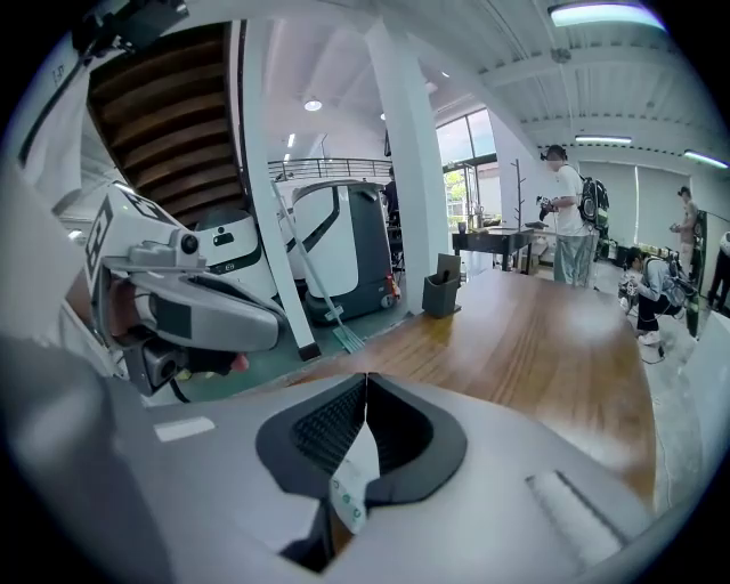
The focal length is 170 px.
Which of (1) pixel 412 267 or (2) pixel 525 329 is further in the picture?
(1) pixel 412 267

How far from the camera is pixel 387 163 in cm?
611.4

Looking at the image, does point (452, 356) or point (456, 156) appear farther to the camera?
point (456, 156)

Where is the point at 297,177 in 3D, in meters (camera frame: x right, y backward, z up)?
(-2.407, -5.104, 3.839)

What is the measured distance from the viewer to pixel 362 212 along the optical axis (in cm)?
116.9

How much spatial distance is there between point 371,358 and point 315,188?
111.3cm

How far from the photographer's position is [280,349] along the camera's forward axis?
1.111 metres

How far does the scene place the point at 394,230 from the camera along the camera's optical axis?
5.711 ft

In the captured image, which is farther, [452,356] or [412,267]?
[412,267]

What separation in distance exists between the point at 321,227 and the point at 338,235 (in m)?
0.127

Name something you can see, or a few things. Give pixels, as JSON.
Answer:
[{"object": "thin sheet", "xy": [354, 475]}]

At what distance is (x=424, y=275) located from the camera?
41.78 inches

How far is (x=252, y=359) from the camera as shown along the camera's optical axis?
1025 millimetres

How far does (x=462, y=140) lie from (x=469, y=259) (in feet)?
15.505

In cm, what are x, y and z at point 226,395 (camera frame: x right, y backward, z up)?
(-82.1, -74.3, -62.6)

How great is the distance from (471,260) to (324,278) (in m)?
2.614

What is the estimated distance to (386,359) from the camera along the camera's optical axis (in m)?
0.344

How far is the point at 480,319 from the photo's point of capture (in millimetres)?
404
